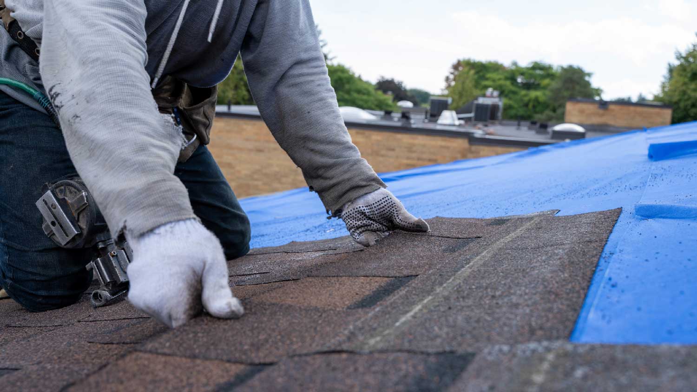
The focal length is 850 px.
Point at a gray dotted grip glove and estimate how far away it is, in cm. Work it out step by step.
Location: (378, 217)
Edges: (341, 216), (427, 223)
Apparent size = sqrt((427 - 341)^2 + (223 - 216)^2) = 86 px
Physical size ≈ 13.6 cm
Distance from the camera = focal length * physical size / apparent size = 850 * 13.6 / 86 = 134.4 cm
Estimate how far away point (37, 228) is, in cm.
143.2
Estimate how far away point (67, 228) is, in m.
1.37
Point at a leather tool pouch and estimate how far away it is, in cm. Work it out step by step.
Location: (187, 111)
Edges: (171, 76), (204, 144)
Apparent size = sqrt((204 - 171)^2 + (144 - 76)^2) = 76 px
Physical size ≈ 13.9 cm
Distance from the camera = focal length * physical size / apparent size = 850 * 13.9 / 76 = 155.5 cm
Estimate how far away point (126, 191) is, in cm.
103.4
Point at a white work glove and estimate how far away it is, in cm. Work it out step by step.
Location: (180, 273)
Edges: (126, 236), (240, 315)
Apparent size = sqrt((240 - 126)^2 + (315 - 236)^2) = 139 px
Physical size ≈ 16.5 cm
Distance from the camera = focal length * physical size / apparent size = 850 * 16.5 / 139 = 100.9 cm
